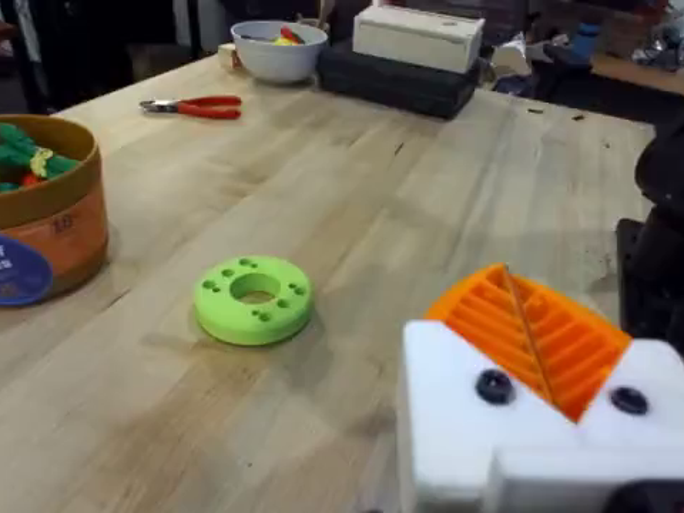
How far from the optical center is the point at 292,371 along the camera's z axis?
364mm

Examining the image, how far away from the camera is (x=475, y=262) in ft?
1.588

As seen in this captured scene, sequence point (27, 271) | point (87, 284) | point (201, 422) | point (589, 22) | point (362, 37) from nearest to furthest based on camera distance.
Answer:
1. point (201, 422)
2. point (27, 271)
3. point (87, 284)
4. point (362, 37)
5. point (589, 22)

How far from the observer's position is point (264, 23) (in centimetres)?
88.9

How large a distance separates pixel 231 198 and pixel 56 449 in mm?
301

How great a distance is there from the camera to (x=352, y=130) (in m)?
0.728

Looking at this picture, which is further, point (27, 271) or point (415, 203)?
point (415, 203)

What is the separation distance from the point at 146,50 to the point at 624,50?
1952 mm

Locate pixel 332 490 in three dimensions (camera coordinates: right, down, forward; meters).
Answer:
(-0.005, 0.133, 0.293)

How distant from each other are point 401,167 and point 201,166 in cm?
23.5

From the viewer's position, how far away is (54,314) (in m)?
0.397

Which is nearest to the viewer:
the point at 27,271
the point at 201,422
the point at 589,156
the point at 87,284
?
the point at 201,422

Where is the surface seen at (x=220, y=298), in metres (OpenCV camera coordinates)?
(-0.089, 0.031, 0.390)

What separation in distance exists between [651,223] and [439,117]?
0.414m

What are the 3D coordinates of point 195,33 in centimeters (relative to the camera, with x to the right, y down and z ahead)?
(-72.4, -111.3, 266.3)

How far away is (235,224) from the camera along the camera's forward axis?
20.08 inches

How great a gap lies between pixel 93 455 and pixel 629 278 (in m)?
0.446

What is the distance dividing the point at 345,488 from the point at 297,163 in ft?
1.374

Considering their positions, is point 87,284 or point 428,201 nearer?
point 87,284

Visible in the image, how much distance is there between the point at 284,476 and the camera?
29.9 centimetres

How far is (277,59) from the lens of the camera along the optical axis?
2.650 feet

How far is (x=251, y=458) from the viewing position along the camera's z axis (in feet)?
1.010

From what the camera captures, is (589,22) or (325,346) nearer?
(325,346)
